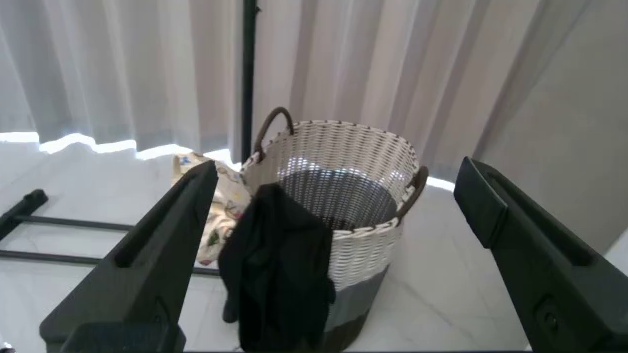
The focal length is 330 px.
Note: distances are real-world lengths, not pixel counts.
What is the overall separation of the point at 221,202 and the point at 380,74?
35.89 inches

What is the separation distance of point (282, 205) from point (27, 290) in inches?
30.55

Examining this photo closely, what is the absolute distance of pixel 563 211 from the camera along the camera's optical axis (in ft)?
3.238

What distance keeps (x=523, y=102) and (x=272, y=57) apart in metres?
0.968

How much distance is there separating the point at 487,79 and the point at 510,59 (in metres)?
0.096

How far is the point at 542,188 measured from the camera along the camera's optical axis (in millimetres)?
1076

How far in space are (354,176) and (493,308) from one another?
2.068ft

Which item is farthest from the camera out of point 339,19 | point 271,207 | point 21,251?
point 339,19

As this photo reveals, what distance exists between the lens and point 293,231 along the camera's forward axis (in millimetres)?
471

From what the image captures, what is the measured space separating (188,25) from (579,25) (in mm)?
1341

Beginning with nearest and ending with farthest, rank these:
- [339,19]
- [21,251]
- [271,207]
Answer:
[271,207] < [21,251] < [339,19]

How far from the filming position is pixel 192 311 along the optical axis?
82.5cm

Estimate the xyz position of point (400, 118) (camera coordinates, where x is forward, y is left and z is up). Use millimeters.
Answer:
(1284, -342, 230)

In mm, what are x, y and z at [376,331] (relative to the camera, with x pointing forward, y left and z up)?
(885, -171, -425)

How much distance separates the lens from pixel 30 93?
4.032ft

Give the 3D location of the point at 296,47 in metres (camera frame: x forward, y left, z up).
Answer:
(1.152, 0.063, 0.461)

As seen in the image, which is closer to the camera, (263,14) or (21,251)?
(21,251)

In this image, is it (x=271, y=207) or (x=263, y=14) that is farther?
(x=263, y=14)

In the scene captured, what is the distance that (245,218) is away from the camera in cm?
44.3

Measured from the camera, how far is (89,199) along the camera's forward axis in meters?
1.081

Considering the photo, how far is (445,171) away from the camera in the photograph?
1.455 meters

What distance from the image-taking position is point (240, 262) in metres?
0.445

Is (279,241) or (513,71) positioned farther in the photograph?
(513,71)
